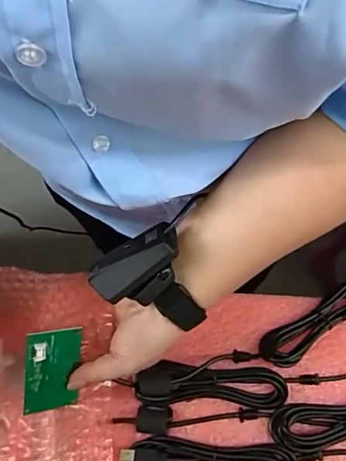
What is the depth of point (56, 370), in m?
0.358
